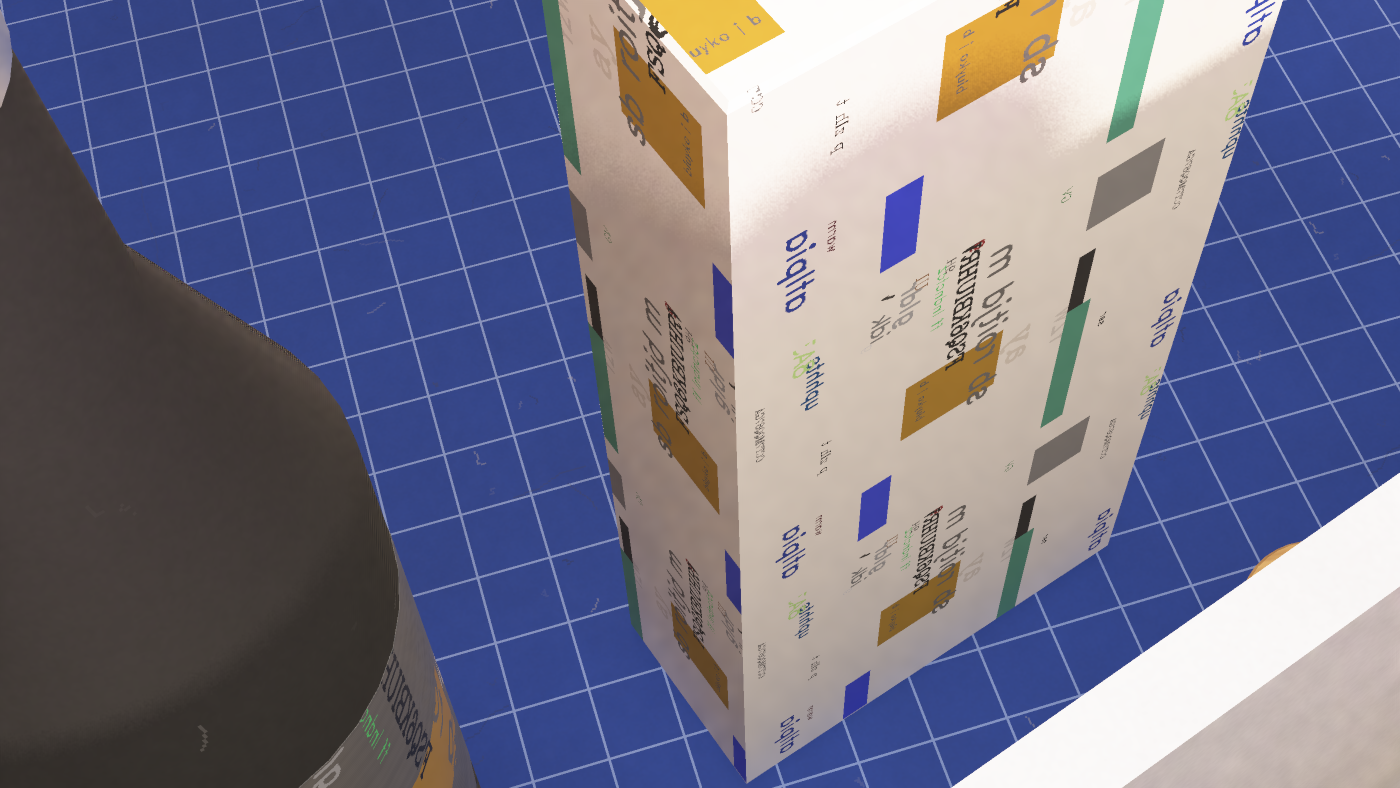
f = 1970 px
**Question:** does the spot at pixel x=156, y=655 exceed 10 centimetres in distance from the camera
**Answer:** Yep.

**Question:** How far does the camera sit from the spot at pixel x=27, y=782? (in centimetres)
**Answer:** 21 centimetres.

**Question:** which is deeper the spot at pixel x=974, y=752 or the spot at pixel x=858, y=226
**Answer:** The spot at pixel x=974, y=752.

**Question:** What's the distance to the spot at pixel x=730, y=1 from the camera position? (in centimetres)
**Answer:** 20 centimetres.

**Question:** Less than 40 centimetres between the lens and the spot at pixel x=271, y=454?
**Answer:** Yep.

